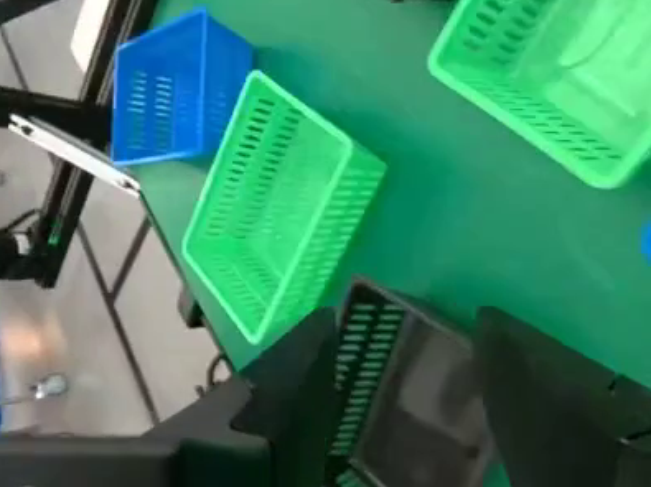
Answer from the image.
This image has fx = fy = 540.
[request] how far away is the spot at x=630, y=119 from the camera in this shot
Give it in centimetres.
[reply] About 24.6 centimetres.
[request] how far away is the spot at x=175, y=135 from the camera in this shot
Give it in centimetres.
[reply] About 53.8 centimetres.
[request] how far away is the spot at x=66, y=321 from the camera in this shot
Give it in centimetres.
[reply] About 285.5 centimetres.
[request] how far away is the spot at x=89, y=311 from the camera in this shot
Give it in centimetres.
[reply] About 263.8 centimetres.
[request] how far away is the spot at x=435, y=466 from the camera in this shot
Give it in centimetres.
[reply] About 33.3 centimetres.
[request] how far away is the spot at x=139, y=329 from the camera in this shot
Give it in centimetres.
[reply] About 228.7 centimetres.
